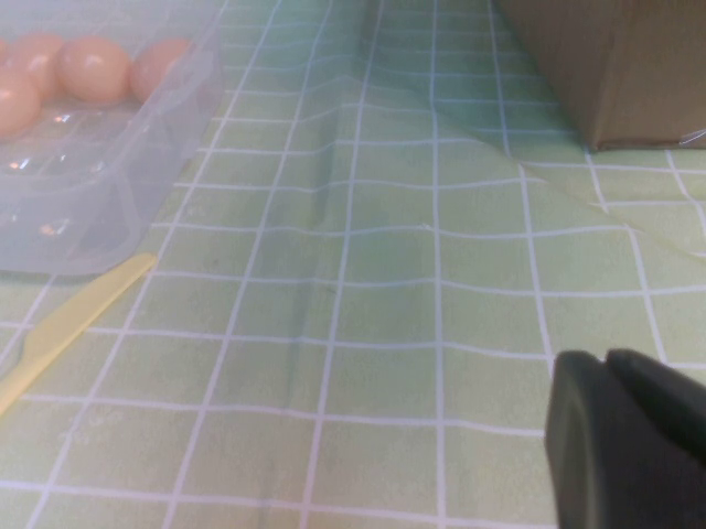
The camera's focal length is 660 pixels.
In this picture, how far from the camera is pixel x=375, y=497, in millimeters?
231 millimeters

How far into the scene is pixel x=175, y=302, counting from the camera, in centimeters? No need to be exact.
32 centimeters

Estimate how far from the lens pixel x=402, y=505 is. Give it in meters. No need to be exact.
0.23 meters

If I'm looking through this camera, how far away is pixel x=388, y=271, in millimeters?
322 millimeters

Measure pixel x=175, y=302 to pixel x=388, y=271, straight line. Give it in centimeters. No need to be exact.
10 centimeters

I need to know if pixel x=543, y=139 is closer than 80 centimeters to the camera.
yes

